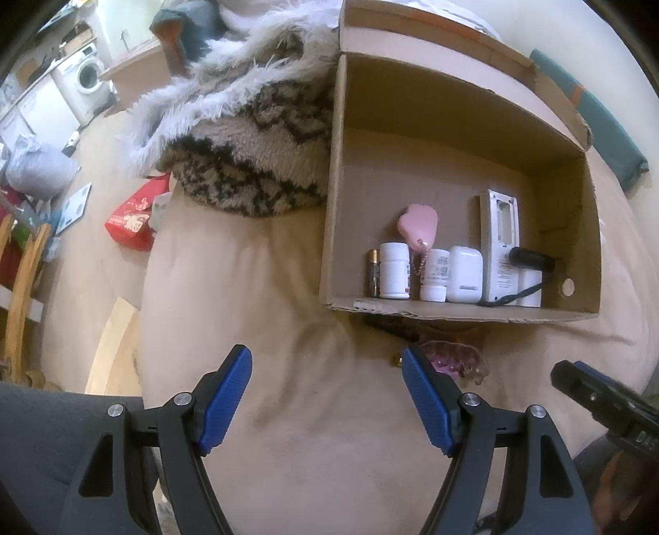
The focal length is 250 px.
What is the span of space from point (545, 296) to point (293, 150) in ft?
1.060

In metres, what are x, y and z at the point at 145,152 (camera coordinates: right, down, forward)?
(-0.200, -0.140, 0.199)

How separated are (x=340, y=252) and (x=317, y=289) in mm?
39

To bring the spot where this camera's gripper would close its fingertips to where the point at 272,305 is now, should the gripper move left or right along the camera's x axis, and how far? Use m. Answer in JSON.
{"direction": "left", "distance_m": 0.045}

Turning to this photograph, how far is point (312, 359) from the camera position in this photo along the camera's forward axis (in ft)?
0.635

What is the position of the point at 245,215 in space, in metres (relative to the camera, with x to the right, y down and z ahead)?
(-0.082, -0.065, 0.239)

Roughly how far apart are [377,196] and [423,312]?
5.14 inches

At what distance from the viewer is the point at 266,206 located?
0.238m

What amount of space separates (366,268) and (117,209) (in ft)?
3.074

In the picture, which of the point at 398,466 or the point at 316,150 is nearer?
the point at 398,466

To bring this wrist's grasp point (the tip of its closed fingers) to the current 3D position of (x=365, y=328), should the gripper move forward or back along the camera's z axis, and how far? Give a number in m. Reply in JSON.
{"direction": "forward", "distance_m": 0.074}

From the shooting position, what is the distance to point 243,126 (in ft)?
0.623

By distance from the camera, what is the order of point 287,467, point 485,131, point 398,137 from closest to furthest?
point 287,467 < point 485,131 < point 398,137

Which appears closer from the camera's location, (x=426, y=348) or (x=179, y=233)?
(x=426, y=348)

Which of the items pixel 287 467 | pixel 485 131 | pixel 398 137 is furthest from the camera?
pixel 398 137

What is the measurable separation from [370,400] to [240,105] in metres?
0.278

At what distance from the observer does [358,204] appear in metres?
0.226

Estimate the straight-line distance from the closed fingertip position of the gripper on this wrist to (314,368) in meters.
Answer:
0.070

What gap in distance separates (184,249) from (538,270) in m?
0.377

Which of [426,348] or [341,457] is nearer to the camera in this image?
[341,457]

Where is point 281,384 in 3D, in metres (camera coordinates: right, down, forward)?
(-0.036, 0.082, 0.185)

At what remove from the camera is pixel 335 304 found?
128 mm

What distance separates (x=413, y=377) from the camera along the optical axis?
95 millimetres

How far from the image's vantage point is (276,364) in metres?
0.190

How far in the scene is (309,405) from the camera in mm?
180

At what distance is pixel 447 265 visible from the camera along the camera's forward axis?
0.674 feet

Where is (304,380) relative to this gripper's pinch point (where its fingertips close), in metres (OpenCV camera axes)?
(-0.018, 0.044, 0.057)
